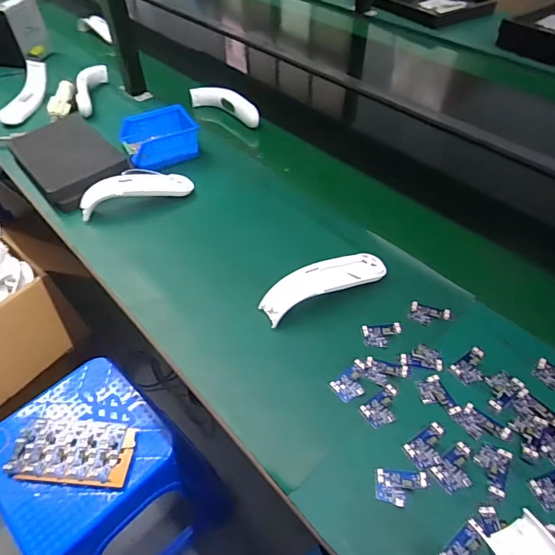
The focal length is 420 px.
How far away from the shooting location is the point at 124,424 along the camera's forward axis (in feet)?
2.616

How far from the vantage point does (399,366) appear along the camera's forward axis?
55.2 centimetres

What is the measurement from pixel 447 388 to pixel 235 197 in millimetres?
494

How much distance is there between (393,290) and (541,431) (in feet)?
0.829

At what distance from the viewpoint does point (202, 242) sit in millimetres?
762

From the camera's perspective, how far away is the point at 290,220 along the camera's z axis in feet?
2.463

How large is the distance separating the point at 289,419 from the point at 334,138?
5.968 ft

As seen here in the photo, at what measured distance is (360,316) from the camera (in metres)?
0.606

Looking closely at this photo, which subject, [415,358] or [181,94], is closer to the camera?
[415,358]

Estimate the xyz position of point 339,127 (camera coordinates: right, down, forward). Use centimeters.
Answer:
(29.7, -72.3, 203.5)

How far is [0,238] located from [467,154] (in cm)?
155.4

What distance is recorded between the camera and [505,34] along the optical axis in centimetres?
128.4

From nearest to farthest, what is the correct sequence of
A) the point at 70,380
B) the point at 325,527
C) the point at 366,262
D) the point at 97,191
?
the point at 325,527, the point at 366,262, the point at 97,191, the point at 70,380

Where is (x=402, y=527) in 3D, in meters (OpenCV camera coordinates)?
(0.128, 0.256, 0.433)

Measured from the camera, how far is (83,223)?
750 millimetres

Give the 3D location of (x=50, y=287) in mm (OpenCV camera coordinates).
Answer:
(-616, 28, 1149)

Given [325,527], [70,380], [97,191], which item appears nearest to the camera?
[325,527]

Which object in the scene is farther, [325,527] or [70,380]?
[70,380]

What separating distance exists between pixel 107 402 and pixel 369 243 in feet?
1.937

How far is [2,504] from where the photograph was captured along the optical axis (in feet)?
2.324

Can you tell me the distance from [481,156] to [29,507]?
1.570 metres

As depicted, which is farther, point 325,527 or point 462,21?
point 462,21

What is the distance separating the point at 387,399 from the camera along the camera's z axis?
0.521 metres
